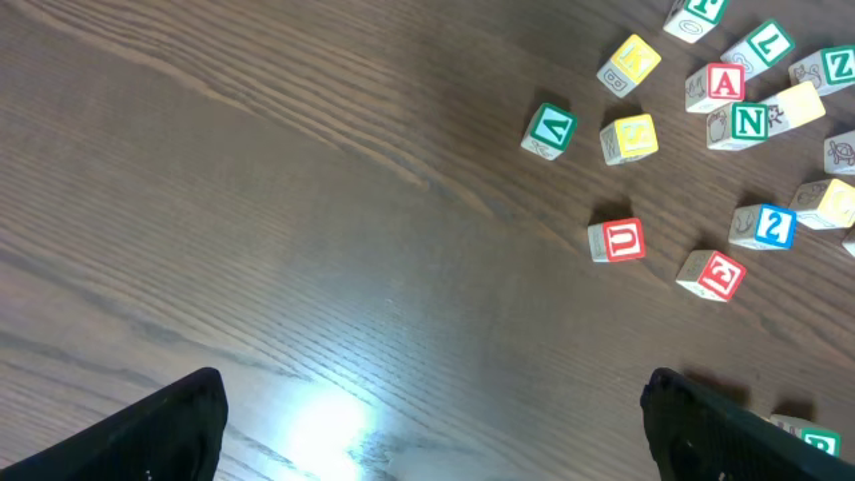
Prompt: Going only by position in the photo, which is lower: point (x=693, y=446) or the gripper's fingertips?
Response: Point (x=693, y=446) is lower in the photo.

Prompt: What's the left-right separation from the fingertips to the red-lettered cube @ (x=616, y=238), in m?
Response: It's 0.14 m to the right.

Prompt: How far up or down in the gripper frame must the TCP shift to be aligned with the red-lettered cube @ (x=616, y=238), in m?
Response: Move the gripper 0.07 m down.

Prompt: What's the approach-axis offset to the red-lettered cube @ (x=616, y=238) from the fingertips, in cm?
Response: 23 cm along the approach axis.

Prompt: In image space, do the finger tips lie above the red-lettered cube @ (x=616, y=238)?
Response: No.

